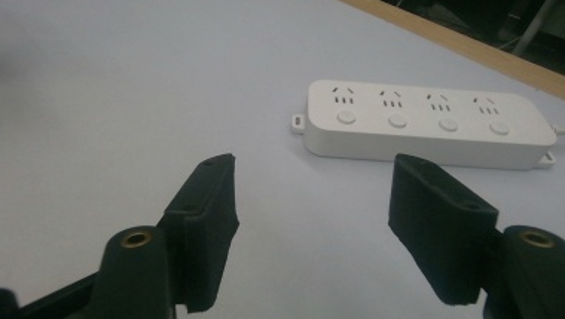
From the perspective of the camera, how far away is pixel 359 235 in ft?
0.75

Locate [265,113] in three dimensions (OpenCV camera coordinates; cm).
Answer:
(-1.6, -4.4, 30.7)

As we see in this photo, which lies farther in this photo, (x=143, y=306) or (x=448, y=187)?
(x=448, y=187)

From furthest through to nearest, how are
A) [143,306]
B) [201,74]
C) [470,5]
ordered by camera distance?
[470,5] → [201,74] → [143,306]

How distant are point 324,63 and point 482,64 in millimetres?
208

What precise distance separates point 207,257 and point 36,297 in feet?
0.58

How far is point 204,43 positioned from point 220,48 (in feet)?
0.07

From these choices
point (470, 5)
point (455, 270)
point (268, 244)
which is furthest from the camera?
point (470, 5)

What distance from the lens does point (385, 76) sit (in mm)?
359

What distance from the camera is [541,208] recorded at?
0.25 meters

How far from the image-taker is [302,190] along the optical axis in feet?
0.82

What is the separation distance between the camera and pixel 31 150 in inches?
10.13

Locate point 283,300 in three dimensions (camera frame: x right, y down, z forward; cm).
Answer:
(0.0, 8.5, 19.6)

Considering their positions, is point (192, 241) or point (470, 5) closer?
point (192, 241)

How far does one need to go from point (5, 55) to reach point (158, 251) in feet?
1.35

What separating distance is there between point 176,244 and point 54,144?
256 millimetres

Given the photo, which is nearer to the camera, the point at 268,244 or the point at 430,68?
the point at 268,244

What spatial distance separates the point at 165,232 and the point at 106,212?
0.606 feet

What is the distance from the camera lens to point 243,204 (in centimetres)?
23.9

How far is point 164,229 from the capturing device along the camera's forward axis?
0.230 feet

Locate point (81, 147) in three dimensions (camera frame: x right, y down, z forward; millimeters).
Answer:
(-167, -10, 263)

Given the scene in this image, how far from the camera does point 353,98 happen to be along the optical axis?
0.910 feet

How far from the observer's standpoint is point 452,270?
77 mm
